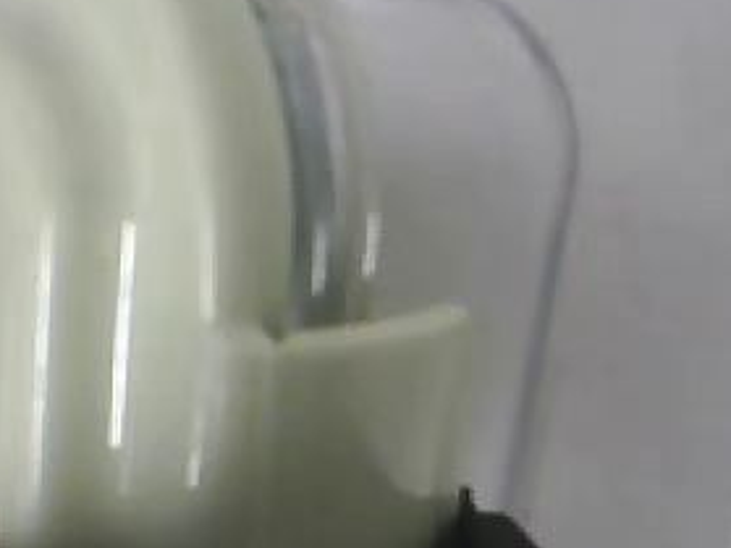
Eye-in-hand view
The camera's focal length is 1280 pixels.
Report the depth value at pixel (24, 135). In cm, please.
about 9.4 centimetres
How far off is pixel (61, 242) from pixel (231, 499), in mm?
about 22 millimetres
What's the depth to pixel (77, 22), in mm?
about 94 millimetres
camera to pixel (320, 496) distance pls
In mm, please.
about 93 millimetres
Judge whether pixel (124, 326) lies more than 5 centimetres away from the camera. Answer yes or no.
yes
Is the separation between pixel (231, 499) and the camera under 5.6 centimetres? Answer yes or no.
no
